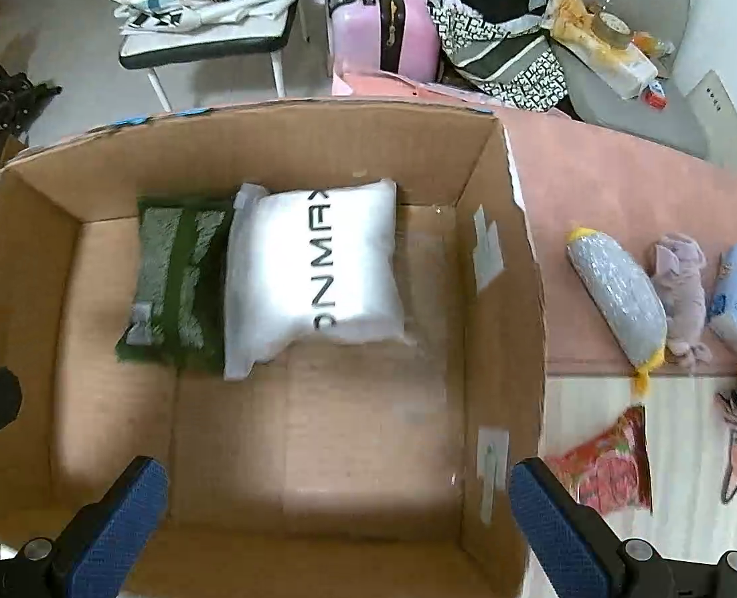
How far does the spot at pixel [122, 381] lie from the point of view of this shot?
262mm from the camera.

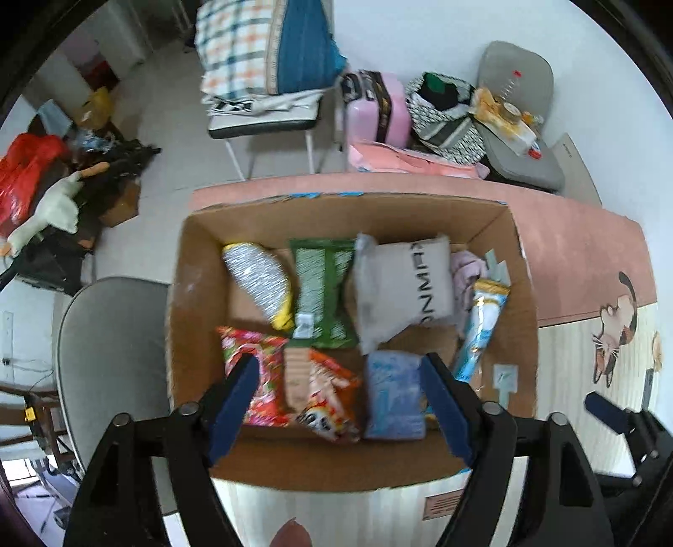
How far does the spot at pixel [242, 463] lie from the point of view of this shot?
197mm from the camera.

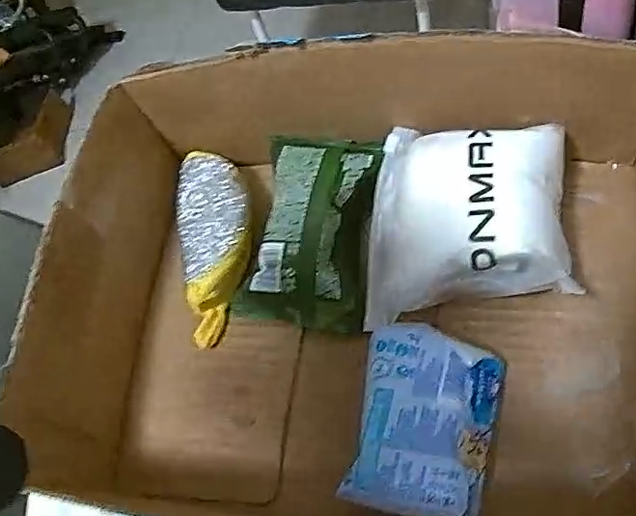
How far does the spot at pixel [590, 391] lie from the point of view of this shot?
295mm from the camera.

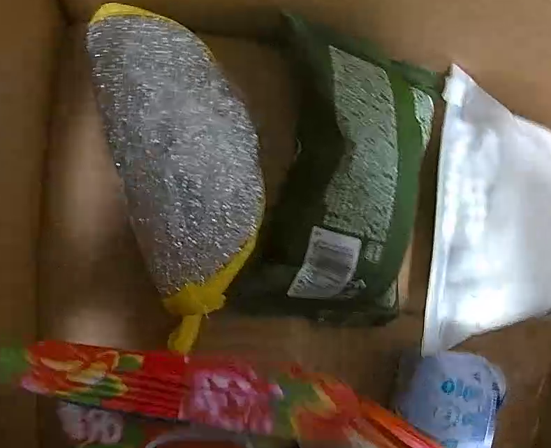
How far does the spot at pixel [329, 149] lie from the point of view of this shot?
141mm from the camera.

